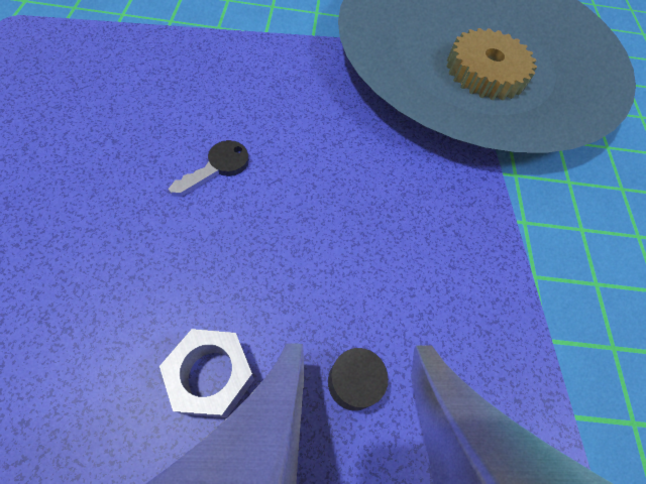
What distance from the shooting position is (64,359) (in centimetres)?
13.6

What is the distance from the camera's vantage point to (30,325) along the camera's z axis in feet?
0.461

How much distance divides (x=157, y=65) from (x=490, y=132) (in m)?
0.176

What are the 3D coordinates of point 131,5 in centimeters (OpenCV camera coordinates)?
(-11.4, -14.1, 23.1)

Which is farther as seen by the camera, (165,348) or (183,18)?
(183,18)

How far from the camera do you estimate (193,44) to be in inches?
8.62

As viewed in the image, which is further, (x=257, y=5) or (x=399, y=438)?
(x=257, y=5)

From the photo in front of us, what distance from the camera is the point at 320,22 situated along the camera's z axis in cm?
23.9

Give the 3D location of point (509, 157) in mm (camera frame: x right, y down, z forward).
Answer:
(96, -44, 201)

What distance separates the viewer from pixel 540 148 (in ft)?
0.599

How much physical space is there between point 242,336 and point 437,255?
0.089m

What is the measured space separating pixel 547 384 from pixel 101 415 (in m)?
0.160

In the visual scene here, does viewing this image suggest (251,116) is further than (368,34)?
No

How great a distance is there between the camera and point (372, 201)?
0.180 m

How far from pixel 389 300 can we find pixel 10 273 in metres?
0.147

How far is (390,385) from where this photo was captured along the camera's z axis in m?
0.142

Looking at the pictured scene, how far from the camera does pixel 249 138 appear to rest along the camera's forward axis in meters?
0.191
